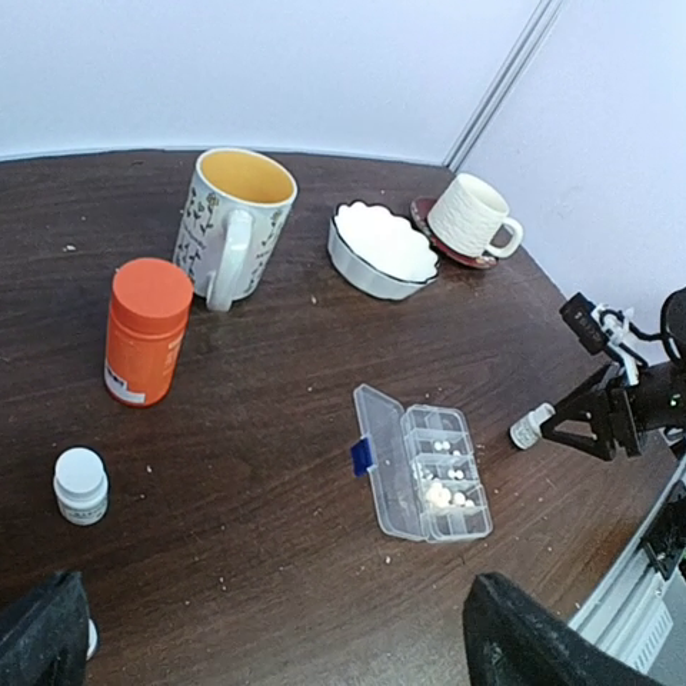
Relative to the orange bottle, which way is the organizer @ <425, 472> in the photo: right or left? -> Right.
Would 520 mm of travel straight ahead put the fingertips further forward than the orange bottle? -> Yes.
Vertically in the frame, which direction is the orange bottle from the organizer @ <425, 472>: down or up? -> Up.
